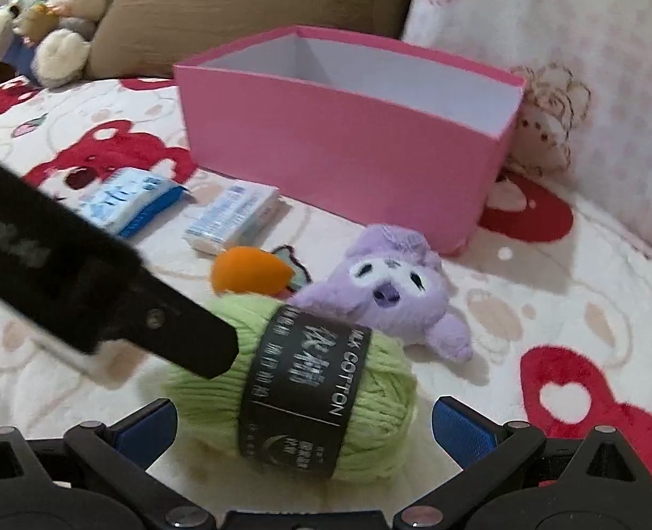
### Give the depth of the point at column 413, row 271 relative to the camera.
Approximately 23.9 centimetres.

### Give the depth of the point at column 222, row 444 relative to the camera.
Approximately 15.2 centimetres.

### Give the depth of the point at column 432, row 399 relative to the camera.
Approximately 21.1 centimetres.

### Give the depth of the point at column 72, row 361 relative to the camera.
Approximately 21.3 centimetres.

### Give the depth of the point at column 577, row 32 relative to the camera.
Approximately 29.2 centimetres.

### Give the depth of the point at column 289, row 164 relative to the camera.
Approximately 32.1 centimetres.

